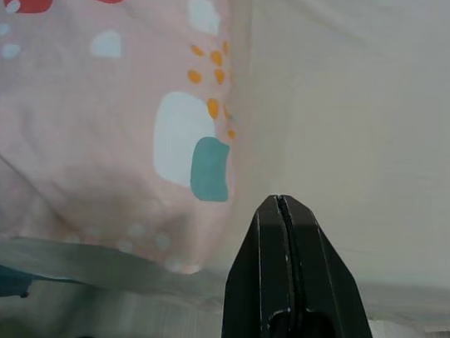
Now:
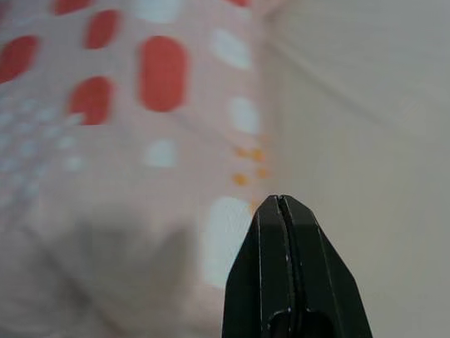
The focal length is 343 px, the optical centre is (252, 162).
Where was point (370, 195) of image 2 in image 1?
[338, 109]
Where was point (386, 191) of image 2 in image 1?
[355, 105]
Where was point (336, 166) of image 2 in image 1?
[305, 82]
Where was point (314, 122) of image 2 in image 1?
[285, 38]
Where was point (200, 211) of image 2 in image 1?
[151, 103]
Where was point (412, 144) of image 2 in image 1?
[384, 60]
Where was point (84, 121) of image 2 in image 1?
[23, 9]
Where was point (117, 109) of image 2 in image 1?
out of view
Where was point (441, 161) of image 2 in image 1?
[413, 78]
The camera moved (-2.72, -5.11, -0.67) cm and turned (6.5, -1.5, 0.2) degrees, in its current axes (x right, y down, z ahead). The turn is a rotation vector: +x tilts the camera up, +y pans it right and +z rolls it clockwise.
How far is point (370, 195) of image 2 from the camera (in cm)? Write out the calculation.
In image 1: (338, 109)
Lens distortion: small
With the camera's turn undone = (338, 109) rotated by (-6.5, 1.5, -0.2) degrees = (346, 148)
Disparity in y = 148 - 195 = -47 px
Pixels from centre = 148 - 162 = -14 px
Depth = (focal length · move down - pixels from centre · move ahead) / disparity = (343 · (-5.11) - (-14) · (-0.67)) / (-47) = (-1752.73 - 9.38) / (-47) = -1762.11 / (-47) = 37.5 cm
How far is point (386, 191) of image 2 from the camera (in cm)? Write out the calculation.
In image 1: (355, 105)
Lens distortion: small
With the camera's turn undone = (355, 105) rotated by (-6.5, 1.5, -0.2) degrees = (363, 144)
Disparity in y = 144 - 191 = -47 px
Pixels from centre = 144 - 162 = -18 px
Depth = (focal length · move down - pixels from centre · move ahead) / disparity = (343 · (-5.11) - (-18) · (-0.67)) / (-47) = (-1752.73 - 12.06) / (-47) = -1764.79 / (-47) = 37.5 cm
